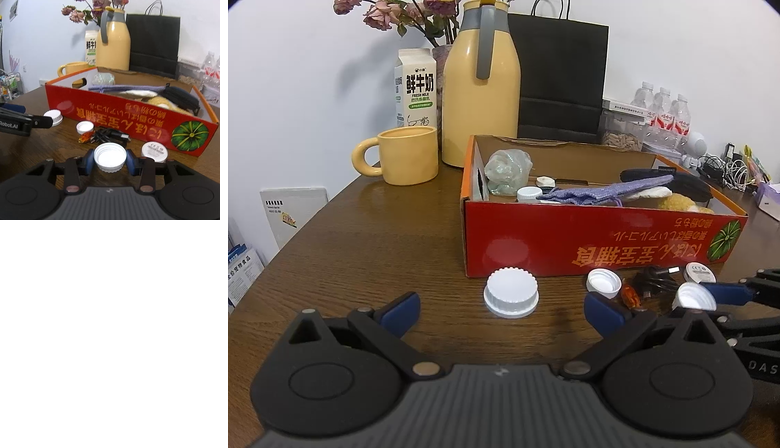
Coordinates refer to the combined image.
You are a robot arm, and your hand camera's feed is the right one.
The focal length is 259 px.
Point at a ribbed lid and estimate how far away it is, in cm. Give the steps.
Pixel: (511, 297)
Edges: (483, 293), (538, 293)
Size in pixels = 538 - 483 = 55 px
Real size ≈ 4.0 cm
Depth = focal length × real size / size in pixels = 259 × 4.0 / 55 = 18.8 cm
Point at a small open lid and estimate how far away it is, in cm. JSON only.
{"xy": [602, 283], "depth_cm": 19.7}
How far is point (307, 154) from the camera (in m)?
0.66
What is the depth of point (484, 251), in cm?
19.2
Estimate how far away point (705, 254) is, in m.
0.22
